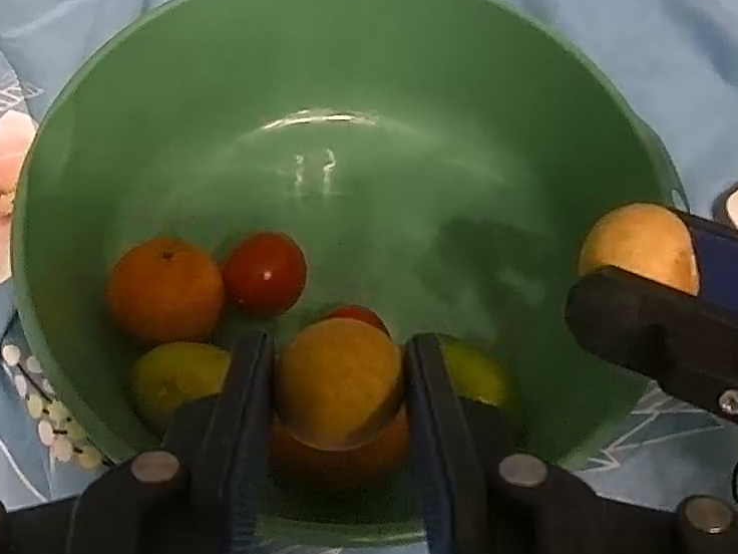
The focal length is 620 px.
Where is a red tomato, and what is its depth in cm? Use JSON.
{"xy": [264, 272], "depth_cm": 21.2}
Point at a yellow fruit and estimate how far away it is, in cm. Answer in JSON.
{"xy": [643, 236], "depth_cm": 11.0}
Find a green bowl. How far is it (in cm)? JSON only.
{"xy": [436, 151], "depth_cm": 26.8}
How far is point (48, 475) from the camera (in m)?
0.168
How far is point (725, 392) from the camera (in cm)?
8.3
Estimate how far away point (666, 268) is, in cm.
10.7
